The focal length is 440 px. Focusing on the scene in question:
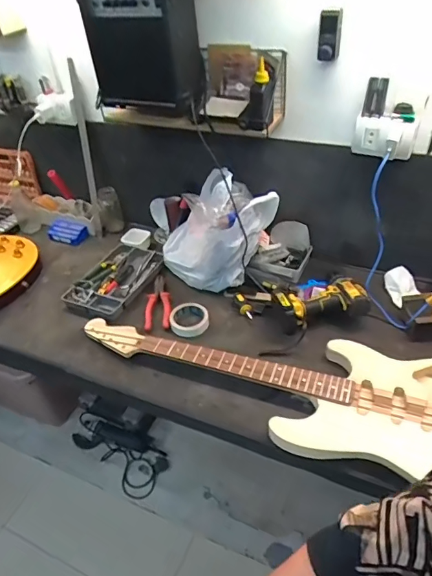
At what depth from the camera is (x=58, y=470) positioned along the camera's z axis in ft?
5.288

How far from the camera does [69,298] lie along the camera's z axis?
117.7 centimetres

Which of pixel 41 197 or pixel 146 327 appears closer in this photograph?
pixel 146 327

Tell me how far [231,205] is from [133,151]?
0.444 meters

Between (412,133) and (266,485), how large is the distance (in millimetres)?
1165

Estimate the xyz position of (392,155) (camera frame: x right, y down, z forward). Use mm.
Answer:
(365, -273, 915)

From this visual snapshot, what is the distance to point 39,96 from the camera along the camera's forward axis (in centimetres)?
128.3

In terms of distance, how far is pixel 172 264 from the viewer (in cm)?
122.5

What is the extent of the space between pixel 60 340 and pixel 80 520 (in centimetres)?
78.1

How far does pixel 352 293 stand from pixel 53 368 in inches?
28.20

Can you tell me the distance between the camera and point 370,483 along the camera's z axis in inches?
30.44

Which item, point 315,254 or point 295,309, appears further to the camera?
point 315,254

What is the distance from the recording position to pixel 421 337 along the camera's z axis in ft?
3.197

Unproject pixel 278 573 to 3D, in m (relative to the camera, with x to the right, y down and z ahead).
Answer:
(0.068, 0.309, 0.481)

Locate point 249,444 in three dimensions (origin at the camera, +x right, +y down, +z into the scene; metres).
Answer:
(0.067, 0.308, 0.876)

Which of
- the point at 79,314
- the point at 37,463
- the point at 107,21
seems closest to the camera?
the point at 107,21

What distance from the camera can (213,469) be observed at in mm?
1539

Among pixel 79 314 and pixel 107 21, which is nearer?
pixel 107 21

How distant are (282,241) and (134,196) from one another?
1.758ft

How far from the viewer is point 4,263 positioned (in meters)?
1.333

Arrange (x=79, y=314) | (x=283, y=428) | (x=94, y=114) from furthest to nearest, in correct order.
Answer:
(x=94, y=114) > (x=79, y=314) > (x=283, y=428)

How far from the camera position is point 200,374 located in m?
0.949

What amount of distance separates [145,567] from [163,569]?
60 mm
